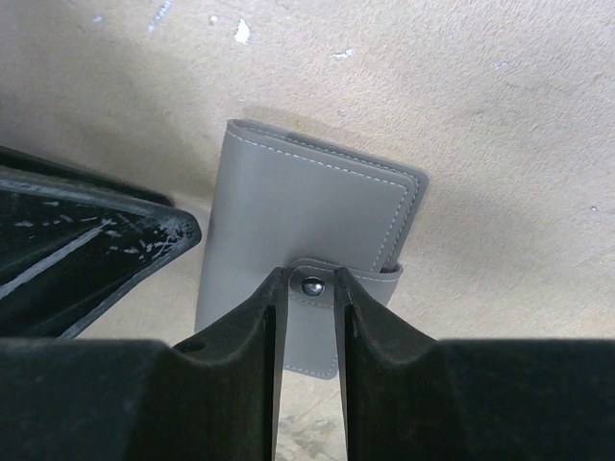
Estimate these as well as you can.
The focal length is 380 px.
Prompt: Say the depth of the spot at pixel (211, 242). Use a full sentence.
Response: In camera coordinates, the spot at pixel (211, 242) has a depth of 16.4 centimetres.

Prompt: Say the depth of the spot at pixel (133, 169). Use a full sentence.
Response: In camera coordinates, the spot at pixel (133, 169) has a depth of 16.0 centimetres.

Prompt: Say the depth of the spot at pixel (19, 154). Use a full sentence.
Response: In camera coordinates, the spot at pixel (19, 154) has a depth of 12.7 centimetres.

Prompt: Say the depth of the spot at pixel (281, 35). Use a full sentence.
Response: In camera coordinates, the spot at pixel (281, 35) has a depth of 13.3 centimetres.

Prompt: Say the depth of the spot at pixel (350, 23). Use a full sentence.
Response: In camera coordinates, the spot at pixel (350, 23) has a depth of 12.9 centimetres.

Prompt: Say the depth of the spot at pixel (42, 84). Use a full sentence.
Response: In camera coordinates, the spot at pixel (42, 84) has a depth of 14.7 centimetres.

